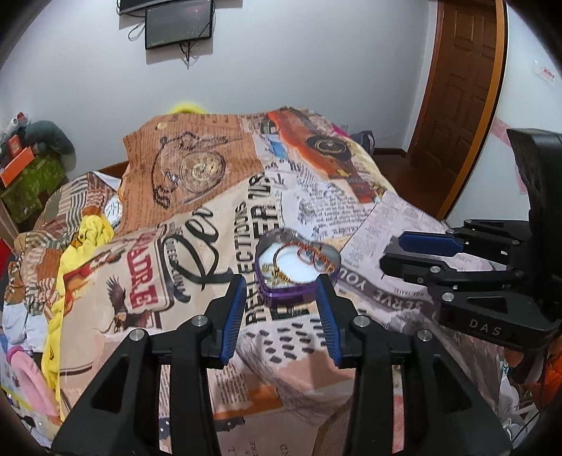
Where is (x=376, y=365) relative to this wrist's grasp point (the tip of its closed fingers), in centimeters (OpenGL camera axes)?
(3.1, -1.0, 7.6)

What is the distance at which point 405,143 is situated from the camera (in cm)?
193.6

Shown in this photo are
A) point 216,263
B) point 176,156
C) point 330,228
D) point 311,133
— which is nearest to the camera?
point 216,263

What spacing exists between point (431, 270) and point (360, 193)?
308mm

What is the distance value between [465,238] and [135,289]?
14.19 inches

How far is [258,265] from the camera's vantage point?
23.2 centimetres

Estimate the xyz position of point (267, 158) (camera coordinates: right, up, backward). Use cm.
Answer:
(-3.6, 16.8, -52.0)

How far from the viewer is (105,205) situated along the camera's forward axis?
0.531 m

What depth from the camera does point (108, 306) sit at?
202mm

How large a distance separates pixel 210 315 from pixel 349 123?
1.901 meters

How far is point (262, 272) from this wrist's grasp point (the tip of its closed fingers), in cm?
10.7

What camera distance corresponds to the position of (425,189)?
1611 millimetres

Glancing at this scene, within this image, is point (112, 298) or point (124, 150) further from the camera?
point (124, 150)

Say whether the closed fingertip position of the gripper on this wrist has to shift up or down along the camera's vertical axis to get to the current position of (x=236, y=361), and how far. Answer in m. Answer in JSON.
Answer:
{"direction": "down", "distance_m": 0.087}

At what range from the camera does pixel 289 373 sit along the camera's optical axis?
0.500 ft

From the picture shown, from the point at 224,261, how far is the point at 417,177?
2.082 metres

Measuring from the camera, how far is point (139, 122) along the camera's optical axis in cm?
106.6

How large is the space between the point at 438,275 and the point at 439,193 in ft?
6.812

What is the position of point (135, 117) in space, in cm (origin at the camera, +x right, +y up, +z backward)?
(-94.6, 70.6, -102.8)

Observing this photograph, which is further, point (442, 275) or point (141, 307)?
point (141, 307)

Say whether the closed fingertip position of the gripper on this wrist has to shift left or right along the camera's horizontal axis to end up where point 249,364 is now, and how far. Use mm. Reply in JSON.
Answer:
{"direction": "left", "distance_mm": 28}

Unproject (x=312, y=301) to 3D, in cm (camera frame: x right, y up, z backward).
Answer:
(3.4, -8.5, -22.9)

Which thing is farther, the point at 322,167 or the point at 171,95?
the point at 171,95

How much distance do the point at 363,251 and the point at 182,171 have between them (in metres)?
0.478

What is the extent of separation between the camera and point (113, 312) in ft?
0.648

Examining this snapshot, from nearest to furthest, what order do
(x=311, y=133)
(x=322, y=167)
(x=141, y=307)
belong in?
(x=141, y=307), (x=322, y=167), (x=311, y=133)

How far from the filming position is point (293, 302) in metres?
0.222
